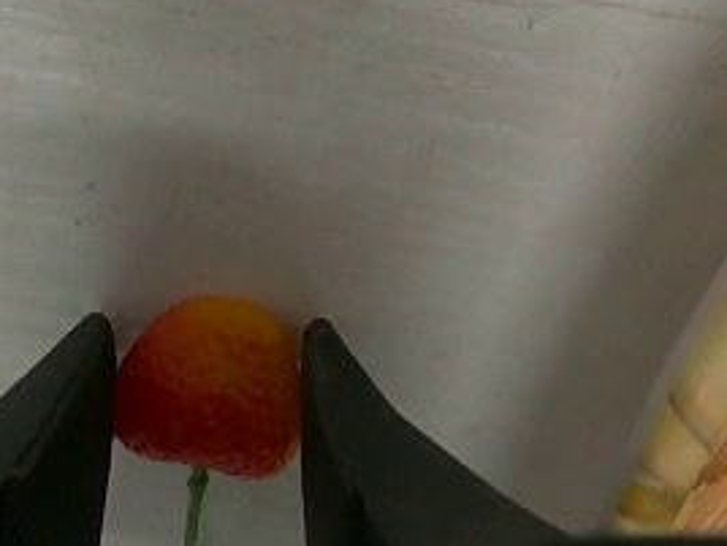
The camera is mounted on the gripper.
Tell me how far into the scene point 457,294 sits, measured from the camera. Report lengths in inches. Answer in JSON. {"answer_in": 5.8}
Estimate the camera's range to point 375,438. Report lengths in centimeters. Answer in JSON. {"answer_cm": 10.1}
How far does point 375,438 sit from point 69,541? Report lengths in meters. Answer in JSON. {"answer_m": 0.032}
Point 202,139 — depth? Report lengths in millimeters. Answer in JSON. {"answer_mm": 133}
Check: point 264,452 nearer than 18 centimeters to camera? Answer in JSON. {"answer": true}
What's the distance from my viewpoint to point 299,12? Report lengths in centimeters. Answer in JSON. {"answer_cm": 12.5}
